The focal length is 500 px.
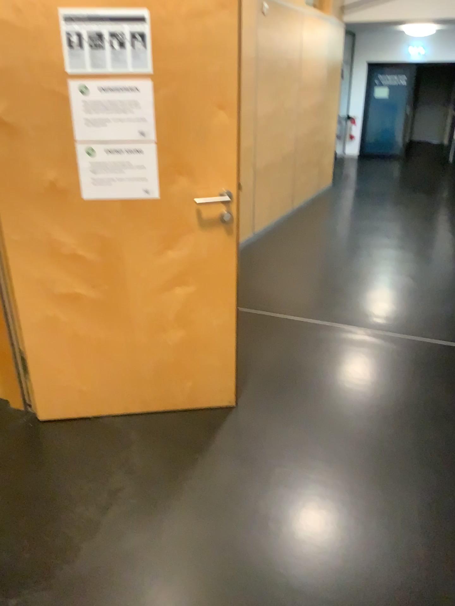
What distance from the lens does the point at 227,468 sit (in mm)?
2051

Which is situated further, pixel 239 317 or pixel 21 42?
pixel 239 317

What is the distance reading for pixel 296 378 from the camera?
263 cm

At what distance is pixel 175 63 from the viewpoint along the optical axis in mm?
1792

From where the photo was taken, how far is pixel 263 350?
2895 millimetres

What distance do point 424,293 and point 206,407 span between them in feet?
6.76

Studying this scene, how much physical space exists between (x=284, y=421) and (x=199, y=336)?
56 centimetres

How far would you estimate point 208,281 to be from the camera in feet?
7.15

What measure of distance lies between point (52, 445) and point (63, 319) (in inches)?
21.5

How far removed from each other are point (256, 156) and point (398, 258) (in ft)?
5.54

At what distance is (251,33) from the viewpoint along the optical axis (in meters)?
4.51

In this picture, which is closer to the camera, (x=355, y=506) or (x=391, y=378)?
(x=355, y=506)

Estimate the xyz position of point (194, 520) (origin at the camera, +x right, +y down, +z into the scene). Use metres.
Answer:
(-0.12, 0.81, 1.82)

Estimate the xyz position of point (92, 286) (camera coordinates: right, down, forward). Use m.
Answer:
(-0.57, -0.04, 2.13)

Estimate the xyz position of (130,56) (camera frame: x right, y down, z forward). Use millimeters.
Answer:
(-337, -840, 1766)

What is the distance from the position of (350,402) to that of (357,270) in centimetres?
193

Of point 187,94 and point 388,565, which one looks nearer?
point 388,565

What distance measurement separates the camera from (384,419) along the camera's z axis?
2.33 metres

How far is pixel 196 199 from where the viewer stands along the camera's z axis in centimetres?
201

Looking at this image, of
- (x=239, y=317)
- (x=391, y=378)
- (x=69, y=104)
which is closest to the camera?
(x=69, y=104)

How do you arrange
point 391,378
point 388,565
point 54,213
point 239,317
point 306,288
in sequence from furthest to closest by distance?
point 306,288 → point 239,317 → point 391,378 → point 54,213 → point 388,565

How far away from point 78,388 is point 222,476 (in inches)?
31.4

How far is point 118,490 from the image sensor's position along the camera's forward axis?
1945 millimetres
